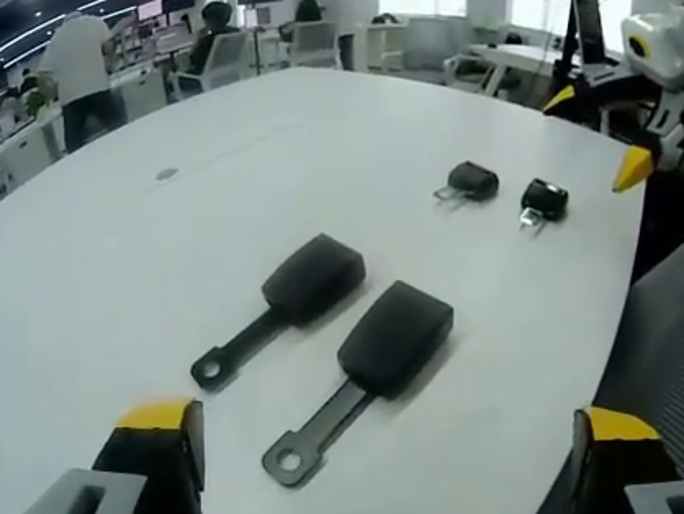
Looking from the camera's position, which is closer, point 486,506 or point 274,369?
point 486,506

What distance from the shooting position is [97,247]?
34.2 centimetres

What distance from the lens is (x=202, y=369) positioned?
22.1 centimetres

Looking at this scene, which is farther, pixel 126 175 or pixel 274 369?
pixel 126 175

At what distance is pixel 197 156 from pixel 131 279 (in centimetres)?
27.3

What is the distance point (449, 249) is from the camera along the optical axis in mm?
304

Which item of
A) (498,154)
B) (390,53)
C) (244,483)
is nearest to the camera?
(244,483)

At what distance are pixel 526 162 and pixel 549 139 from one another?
0.138 meters

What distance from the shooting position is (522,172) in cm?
40.6

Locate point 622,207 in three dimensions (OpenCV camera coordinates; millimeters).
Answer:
(361, -62, 338)

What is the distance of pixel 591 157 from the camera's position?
448 millimetres

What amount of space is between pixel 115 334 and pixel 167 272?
8.2 cm

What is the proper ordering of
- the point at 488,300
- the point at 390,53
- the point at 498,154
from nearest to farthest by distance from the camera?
the point at 488,300
the point at 498,154
the point at 390,53

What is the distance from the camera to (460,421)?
0.186 meters

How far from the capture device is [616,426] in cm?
6.7

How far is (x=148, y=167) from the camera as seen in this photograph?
1.629ft

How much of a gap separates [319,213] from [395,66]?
3.410 meters

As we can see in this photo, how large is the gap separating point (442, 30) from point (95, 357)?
3452 mm

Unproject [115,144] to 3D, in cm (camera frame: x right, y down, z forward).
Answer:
(-51.5, -23.8, 62.5)

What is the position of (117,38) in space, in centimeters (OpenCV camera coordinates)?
(-324.5, -290.4, 333.0)

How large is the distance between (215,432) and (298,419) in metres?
0.056

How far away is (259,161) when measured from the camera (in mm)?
466

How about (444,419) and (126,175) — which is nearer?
(444,419)
